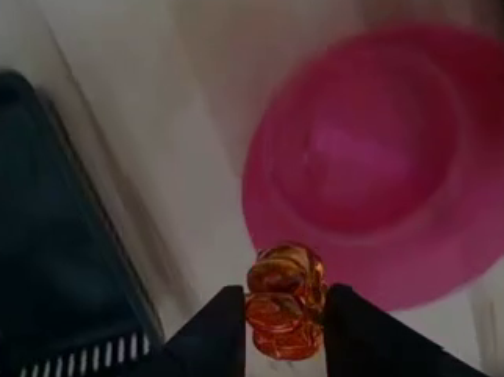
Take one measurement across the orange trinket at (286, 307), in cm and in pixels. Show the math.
Actual span ~ 2.3 cm
Endpoints: (286, 244), (286, 360)
Span in pixels = 360 - 244 = 116 px
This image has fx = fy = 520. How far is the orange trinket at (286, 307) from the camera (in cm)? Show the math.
Distance from the camera = focal length * actual span / span in pixels = 520 * 2.3 / 116 = 10.3 cm
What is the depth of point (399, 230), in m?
0.242
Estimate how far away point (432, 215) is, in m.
0.240
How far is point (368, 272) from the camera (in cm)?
23.8
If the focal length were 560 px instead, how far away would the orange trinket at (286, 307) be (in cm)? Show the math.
Distance from the camera = focal length * actual span / span in pixels = 560 * 2.3 / 116 = 11.1 cm
